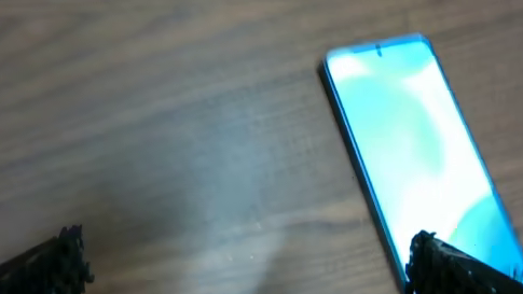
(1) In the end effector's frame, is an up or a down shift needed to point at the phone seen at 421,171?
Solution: down
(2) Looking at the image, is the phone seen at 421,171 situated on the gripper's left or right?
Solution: right
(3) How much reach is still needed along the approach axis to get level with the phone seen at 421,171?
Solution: roughly 9.0 cm
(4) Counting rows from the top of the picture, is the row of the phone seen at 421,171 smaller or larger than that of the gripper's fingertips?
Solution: smaller
